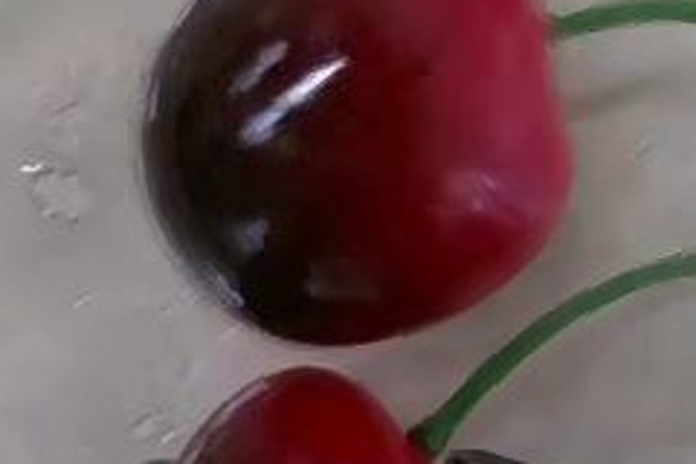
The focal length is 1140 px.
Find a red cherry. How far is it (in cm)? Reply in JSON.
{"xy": [355, 126], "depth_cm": 8.1}
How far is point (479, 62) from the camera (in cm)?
8.1
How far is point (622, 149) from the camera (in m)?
0.100
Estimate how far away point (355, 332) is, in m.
0.091
